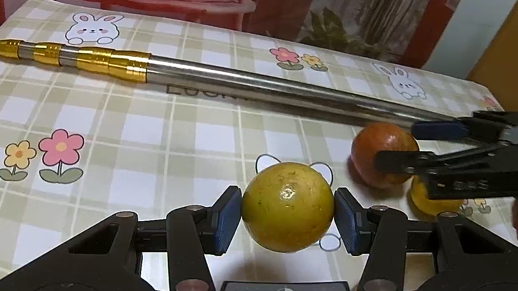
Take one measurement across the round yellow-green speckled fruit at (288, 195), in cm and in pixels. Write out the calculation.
Real size: about 4.1 cm
Edge pixels: (280, 252), (294, 162)
Apparent size = sqrt((294 - 280)^2 + (252 - 162)^2) = 91 px
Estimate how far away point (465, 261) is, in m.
0.063
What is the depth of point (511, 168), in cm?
16.8
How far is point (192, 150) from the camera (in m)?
0.250
